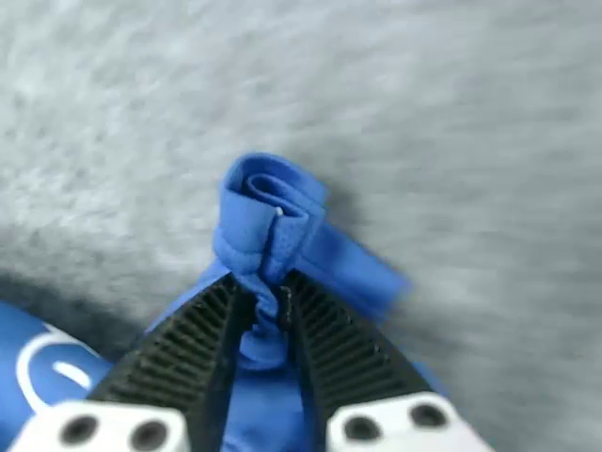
Input: How far is pixel (290,269) to pixel (186,40)?
1: 0.018 m
2: 0.037 m
3: 0.075 m
Output: 3
Input: Is pixel (290,269) at less than 0.3 m from the camera?
1: Yes
2: No
Output: 1
Input: From where this photo was taken, how far away is pixel (186,40)?
1: 0.182 m
2: 0.128 m
Output: 2
Input: distance camera pixel (488,60)
1: 0.080 m
2: 0.050 m
3: 0.199 m
4: 0.126 m
Output: 4
Input: what's the real distance pixel (75,51) to pixel (411,98)
1: 0.103 m
2: 0.205 m
Output: 1
Input: How far away does pixel (75,51) sit from the point where this was shot?
1: 0.035 m
2: 0.130 m
3: 0.067 m
4: 0.253 m
Output: 2
Input: Determine the distance from pixel (488,60) to pixel (232,160).
1: 0.135 m
2: 0.082 m
Output: 2
Input: Tell me the distance from the viewpoint to pixel (232,160).
1: 0.074 m
2: 0.137 m
Output: 2
